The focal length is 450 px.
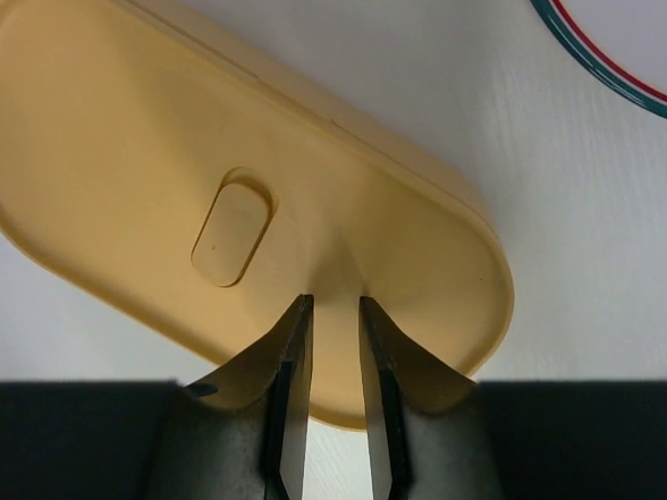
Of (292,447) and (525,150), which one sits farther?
(525,150)

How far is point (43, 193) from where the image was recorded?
0.513 ft

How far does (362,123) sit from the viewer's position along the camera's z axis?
0.547 feet

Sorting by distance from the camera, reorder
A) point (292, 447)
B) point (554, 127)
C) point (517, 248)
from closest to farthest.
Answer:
1. point (292, 447)
2. point (554, 127)
3. point (517, 248)

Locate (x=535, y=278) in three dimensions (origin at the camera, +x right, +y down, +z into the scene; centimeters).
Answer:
(8.5, 1.2, 18.4)

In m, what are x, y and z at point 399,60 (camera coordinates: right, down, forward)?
(0.024, -0.068, 0.159)

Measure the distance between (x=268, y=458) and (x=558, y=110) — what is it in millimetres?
149

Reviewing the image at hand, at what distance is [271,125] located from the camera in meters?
0.129

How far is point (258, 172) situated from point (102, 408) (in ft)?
0.357

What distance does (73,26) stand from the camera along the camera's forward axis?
128 millimetres

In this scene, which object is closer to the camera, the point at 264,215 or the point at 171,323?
the point at 264,215

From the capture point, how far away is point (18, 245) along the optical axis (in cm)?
16.6

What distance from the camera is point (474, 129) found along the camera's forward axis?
0.538ft

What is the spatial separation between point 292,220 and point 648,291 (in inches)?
5.84

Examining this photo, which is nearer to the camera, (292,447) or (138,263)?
(292,447)

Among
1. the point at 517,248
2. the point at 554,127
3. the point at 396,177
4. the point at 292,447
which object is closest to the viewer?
the point at 292,447

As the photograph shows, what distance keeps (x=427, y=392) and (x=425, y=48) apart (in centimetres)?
12.8

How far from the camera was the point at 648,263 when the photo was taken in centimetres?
17.2

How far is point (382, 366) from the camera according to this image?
92mm

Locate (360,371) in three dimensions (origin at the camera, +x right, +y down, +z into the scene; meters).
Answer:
(0.010, 0.044, 0.160)

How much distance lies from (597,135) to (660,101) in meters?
0.020

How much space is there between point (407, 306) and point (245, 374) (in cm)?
7.3

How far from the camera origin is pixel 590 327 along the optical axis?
0.189 meters
